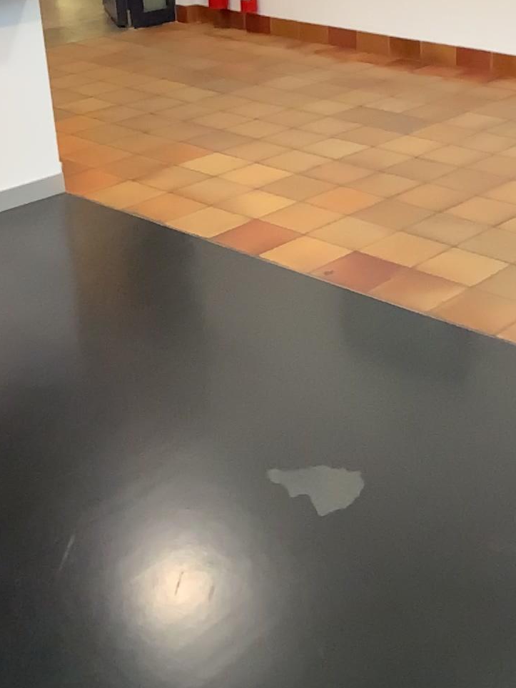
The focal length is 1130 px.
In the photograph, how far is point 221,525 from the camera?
2559 mm

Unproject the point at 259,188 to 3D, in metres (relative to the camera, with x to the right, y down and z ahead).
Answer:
(0.00, -0.62, 4.54)

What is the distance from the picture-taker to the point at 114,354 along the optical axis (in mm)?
3327

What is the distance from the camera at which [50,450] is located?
288 cm

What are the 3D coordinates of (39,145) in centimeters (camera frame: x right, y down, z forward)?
(-87, -79, 455)

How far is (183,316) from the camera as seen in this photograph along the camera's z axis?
139 inches

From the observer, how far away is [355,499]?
8.61 feet

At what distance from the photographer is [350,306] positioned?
3555mm

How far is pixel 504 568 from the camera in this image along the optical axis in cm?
237

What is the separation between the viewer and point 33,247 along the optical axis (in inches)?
161

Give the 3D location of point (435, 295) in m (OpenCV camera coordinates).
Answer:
(0.57, -0.15, 3.60)

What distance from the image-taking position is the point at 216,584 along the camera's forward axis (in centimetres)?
238
